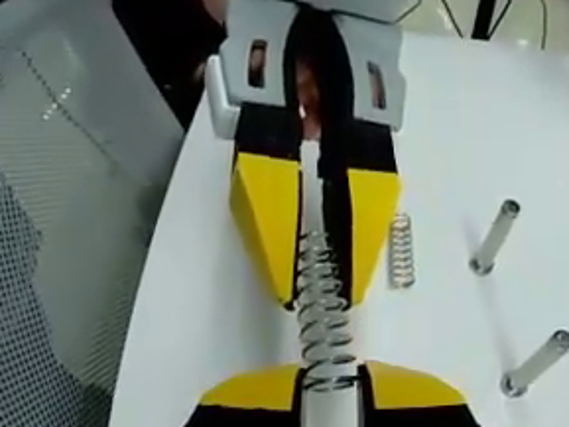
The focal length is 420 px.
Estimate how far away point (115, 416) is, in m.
0.174
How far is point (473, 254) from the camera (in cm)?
26.6
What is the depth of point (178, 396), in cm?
18.8
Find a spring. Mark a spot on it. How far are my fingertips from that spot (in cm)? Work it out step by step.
Where the fingertips would meet: at (328, 377), depth: about 12.5 cm
Spring: at (321, 305), depth: about 13.1 cm
Forward = object depth - fingertip depth = 13.1 - 12.5 = 0.6 cm
Right of the fingertips: about -0.2 cm
Down from the fingertips: about -2.4 cm
Total distance = sqrt(forward^2 + right^2 + down^2) = sqrt(0.6^2 + (-0.2)^2 + (-2.4)^2) = 2.5 cm
